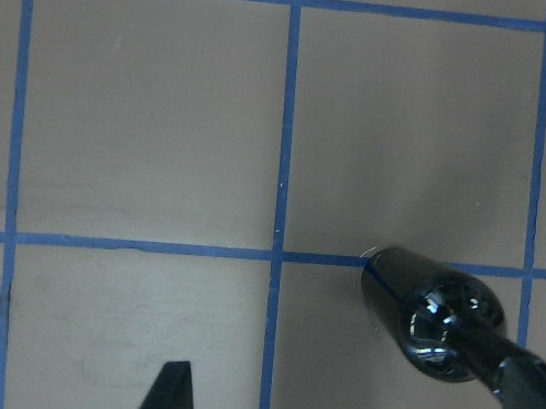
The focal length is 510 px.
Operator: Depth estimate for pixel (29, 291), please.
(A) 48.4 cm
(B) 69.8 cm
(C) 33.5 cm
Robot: (A) 48.4 cm
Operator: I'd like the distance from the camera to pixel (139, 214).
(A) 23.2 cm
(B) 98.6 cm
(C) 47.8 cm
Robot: (C) 47.8 cm
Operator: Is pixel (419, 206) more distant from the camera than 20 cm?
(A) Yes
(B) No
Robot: (A) Yes
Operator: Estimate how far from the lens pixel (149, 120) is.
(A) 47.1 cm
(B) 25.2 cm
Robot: (A) 47.1 cm
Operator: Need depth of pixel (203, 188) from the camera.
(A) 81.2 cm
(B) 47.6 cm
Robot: (B) 47.6 cm
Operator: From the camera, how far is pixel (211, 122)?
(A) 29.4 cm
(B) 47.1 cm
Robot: (B) 47.1 cm
